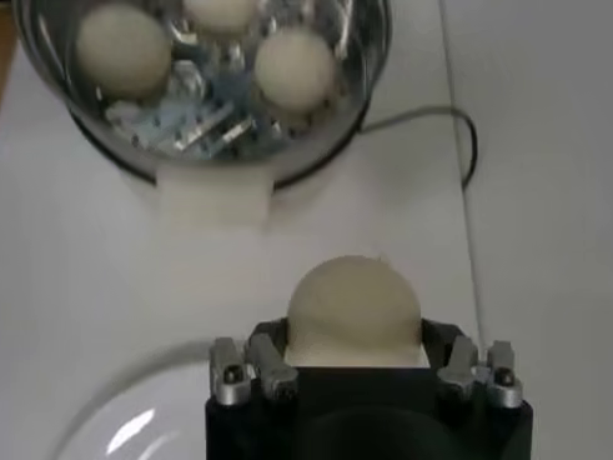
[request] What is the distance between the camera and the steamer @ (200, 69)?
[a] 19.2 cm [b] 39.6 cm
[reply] b
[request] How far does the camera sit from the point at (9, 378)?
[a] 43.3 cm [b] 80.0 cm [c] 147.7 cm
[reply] a
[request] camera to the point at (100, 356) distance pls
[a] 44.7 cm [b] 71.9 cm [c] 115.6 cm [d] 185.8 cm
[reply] a
